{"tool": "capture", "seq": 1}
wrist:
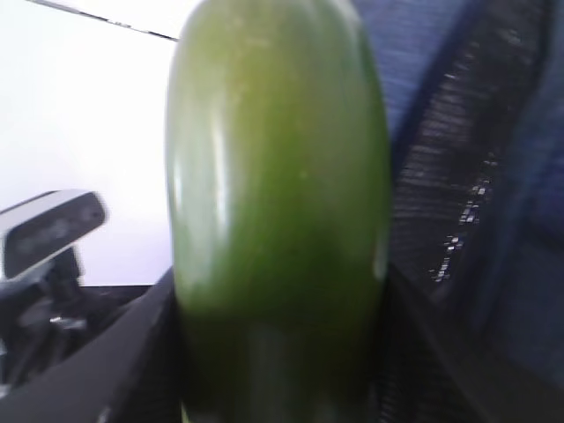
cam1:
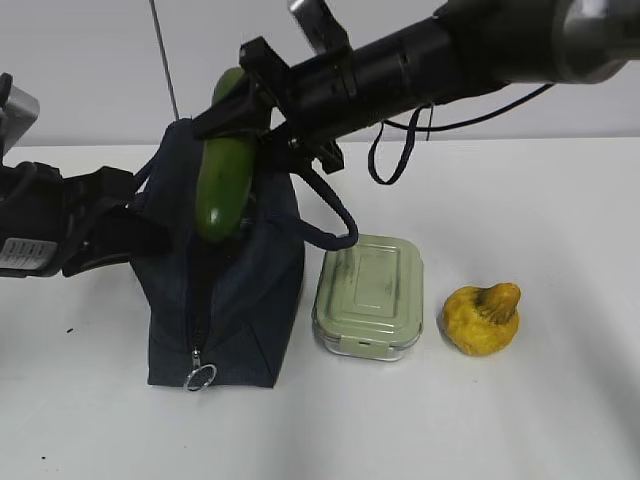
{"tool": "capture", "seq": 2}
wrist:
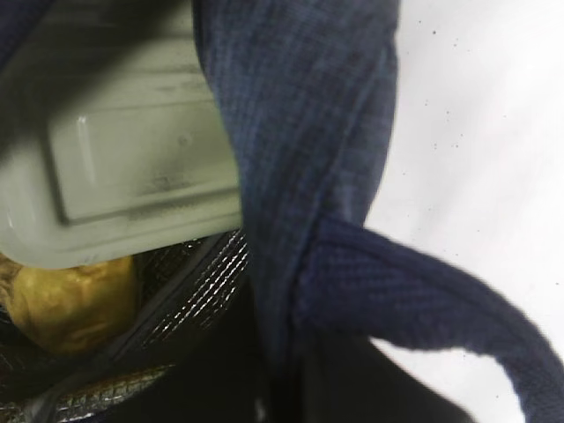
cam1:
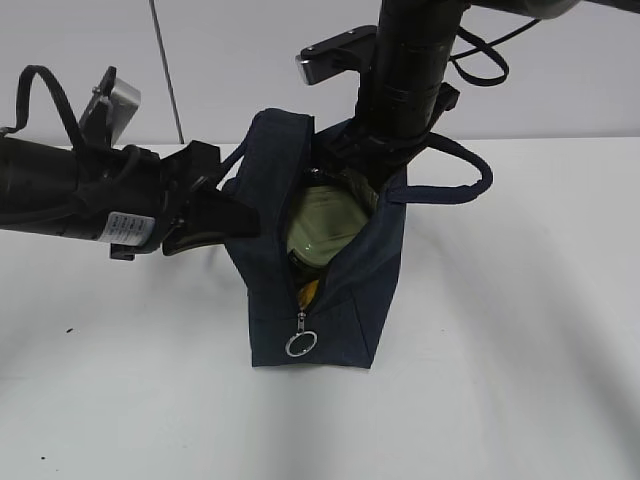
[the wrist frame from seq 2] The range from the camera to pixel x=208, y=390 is 63 millimeters.
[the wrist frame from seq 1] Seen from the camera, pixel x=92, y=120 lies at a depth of 614 millimeters.
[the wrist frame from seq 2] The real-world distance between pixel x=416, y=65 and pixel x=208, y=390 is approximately 240 millimeters.
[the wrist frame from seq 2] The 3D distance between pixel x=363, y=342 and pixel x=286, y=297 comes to 22 millimeters.
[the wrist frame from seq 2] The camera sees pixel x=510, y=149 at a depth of 270 millimeters.
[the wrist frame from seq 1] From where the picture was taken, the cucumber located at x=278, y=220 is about 84 millimeters away.
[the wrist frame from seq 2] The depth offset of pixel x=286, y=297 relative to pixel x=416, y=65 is -164 millimeters.
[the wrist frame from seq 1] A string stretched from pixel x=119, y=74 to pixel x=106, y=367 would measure 604 millimeters.
